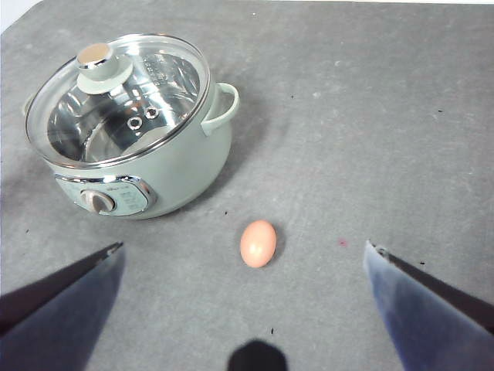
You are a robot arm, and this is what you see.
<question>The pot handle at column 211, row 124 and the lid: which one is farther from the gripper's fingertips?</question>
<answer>The lid.</answer>
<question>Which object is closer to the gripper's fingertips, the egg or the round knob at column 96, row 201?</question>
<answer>The egg.</answer>
